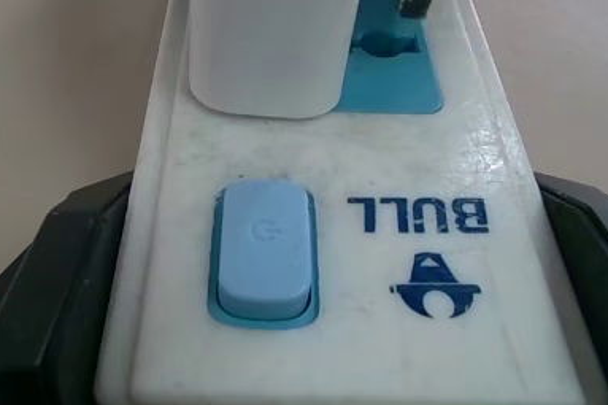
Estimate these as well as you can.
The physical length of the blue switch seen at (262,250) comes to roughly 2 centimetres.
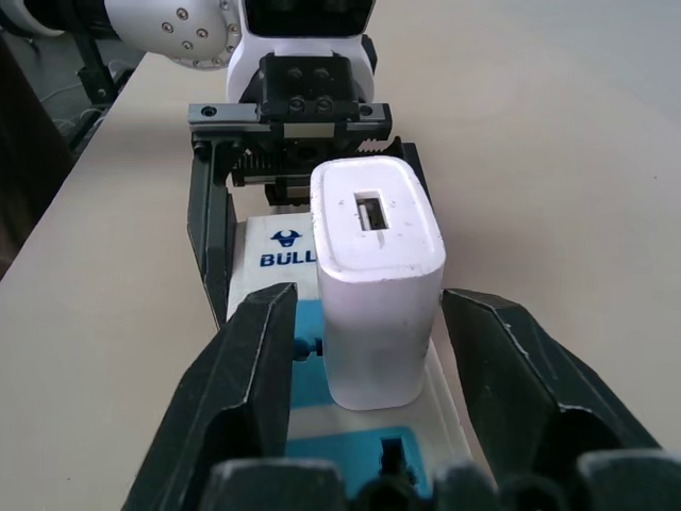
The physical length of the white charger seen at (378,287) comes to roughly 6 centimetres.
